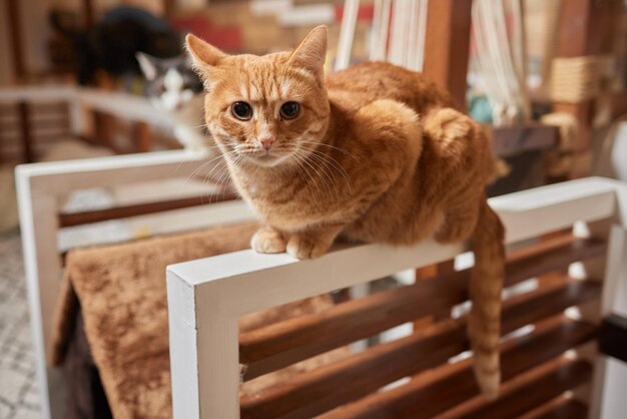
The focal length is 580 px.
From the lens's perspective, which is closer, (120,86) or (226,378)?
(226,378)

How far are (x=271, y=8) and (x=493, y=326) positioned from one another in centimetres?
195

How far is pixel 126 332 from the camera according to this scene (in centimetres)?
100

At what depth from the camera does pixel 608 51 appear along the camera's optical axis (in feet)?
4.46

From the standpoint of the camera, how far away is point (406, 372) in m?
0.85

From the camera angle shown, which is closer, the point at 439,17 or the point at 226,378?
the point at 226,378

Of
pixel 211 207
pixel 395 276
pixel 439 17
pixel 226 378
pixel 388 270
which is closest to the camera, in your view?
pixel 226 378

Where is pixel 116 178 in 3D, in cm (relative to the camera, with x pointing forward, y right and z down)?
(122, -42, -6)

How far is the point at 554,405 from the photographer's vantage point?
1162 millimetres

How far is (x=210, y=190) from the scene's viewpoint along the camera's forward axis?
57.3 inches

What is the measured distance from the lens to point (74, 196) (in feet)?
9.24

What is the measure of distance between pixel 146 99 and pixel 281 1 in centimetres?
70

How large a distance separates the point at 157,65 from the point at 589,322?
4.40 feet

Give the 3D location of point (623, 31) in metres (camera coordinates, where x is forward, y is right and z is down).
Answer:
(1.38, 0.75, -0.43)

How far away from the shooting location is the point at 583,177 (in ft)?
4.42

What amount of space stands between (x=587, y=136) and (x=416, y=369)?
0.80 metres

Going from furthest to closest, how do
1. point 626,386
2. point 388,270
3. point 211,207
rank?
point 211,207 → point 626,386 → point 388,270

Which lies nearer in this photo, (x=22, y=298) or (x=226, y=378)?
(x=226, y=378)

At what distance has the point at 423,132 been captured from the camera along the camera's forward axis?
2.65 feet

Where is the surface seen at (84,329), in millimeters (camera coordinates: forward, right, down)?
(1028, -409, 214)

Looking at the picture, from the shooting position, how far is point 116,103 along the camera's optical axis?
258cm

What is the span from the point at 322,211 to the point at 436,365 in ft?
1.13

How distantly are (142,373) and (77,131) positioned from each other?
121 inches
